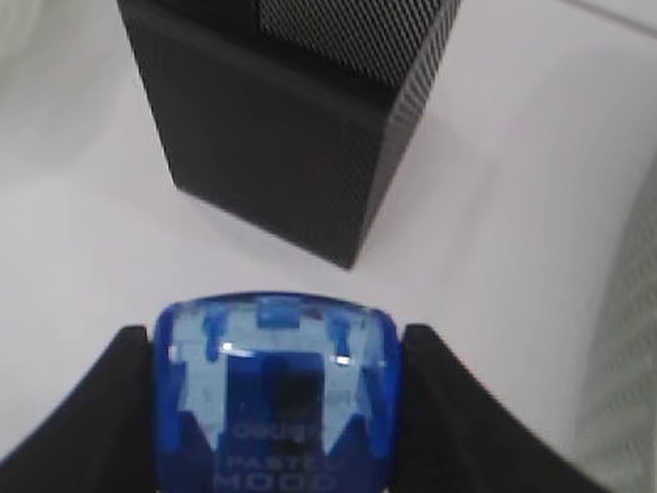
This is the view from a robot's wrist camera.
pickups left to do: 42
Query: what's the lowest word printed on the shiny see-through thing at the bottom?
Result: it says mood
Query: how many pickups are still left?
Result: there are 42 pickups left to do.
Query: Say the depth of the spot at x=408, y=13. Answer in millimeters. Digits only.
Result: 232
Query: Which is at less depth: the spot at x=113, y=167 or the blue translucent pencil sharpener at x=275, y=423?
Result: blue translucent pencil sharpener at x=275, y=423
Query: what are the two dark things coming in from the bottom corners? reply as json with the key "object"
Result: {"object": "gripper fingers"}
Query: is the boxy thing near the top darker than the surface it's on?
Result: yes, much darker
